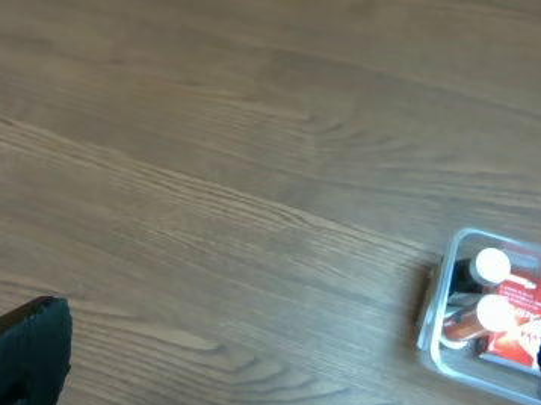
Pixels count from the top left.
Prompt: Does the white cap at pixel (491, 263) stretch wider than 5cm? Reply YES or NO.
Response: NO

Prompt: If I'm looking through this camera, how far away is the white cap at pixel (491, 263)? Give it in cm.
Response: 42.3cm

